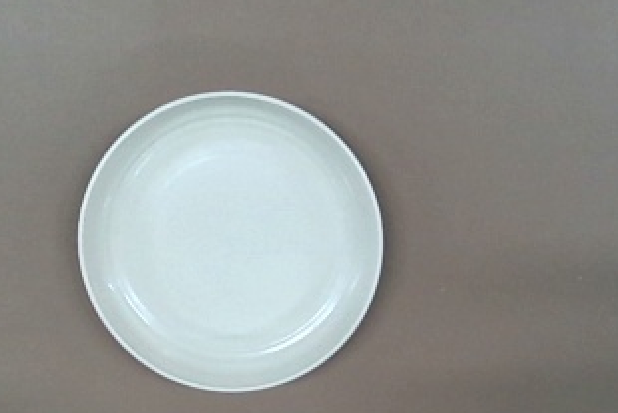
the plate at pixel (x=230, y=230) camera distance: 519 mm
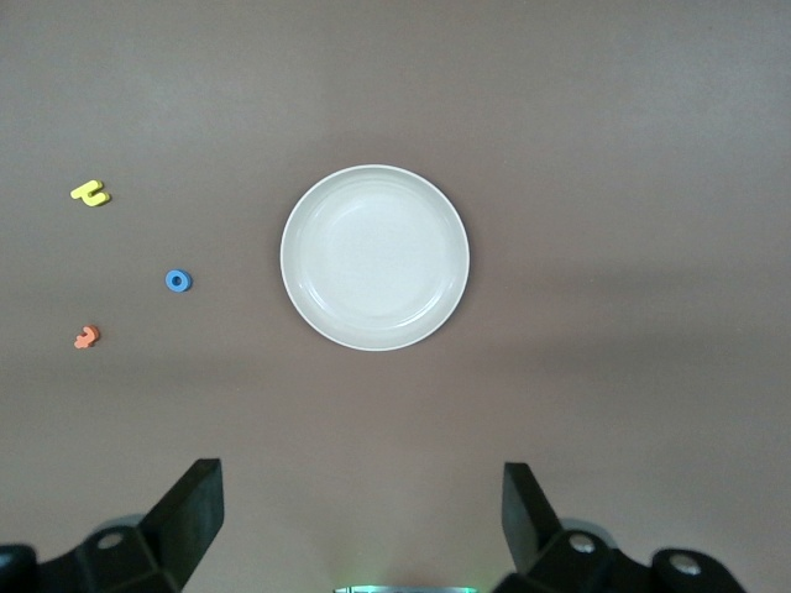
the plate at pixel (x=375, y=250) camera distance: 519 mm
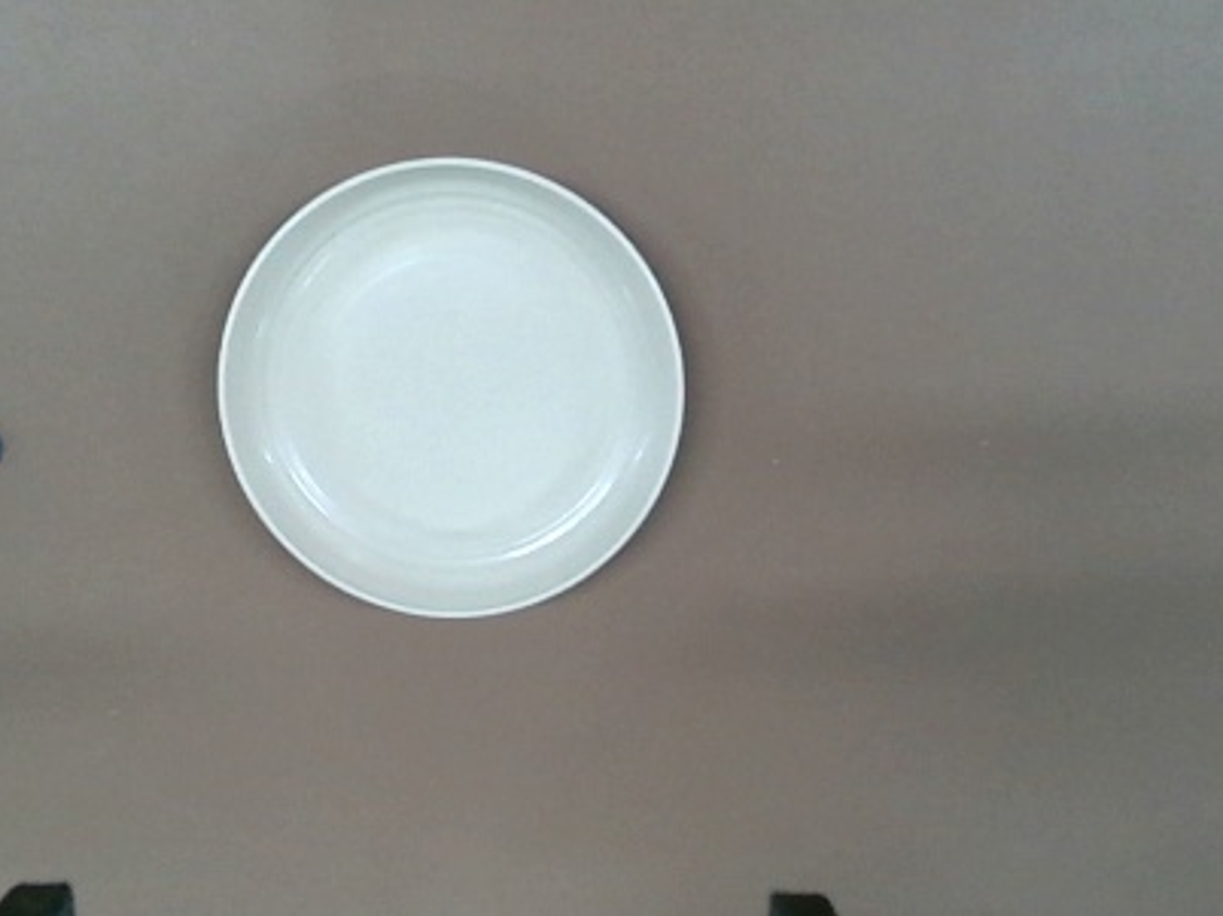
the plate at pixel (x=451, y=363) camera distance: 517 mm
